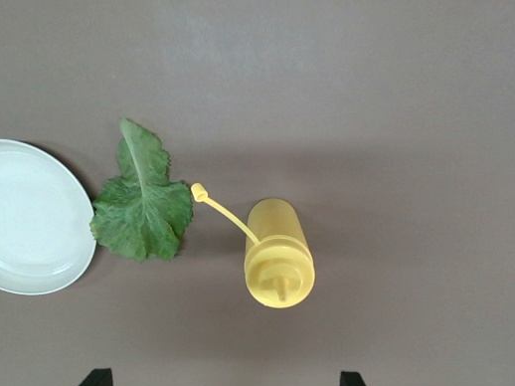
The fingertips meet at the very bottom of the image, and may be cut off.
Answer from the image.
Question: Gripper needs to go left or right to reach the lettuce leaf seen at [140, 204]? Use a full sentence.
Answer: Horizontally, the lettuce leaf seen at [140, 204] is offset from the gripper to the left.

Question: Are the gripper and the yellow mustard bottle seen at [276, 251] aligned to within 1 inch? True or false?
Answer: False.

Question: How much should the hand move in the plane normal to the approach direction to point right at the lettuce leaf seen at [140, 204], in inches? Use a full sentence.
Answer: The sideways and vertical offset from the gripper's axis to the lettuce leaf seen at [140, 204] is 5.0 inches left and 2.7 inches up.

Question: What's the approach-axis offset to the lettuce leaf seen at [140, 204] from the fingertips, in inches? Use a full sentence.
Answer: The approach-axis offset between the TCP and the lettuce leaf seen at [140, 204] is 12.3 inches.

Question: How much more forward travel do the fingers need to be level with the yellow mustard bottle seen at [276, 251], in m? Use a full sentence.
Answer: For the fingertips to be even with the yellow mustard bottle seen at [276, 251], the arm must advance 0.172 metres.

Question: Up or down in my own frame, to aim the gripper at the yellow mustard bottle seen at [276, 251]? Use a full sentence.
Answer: For pointing at the yellow mustard bottle seen at [276, 251], the required vertical shift in the gripper frame is up.

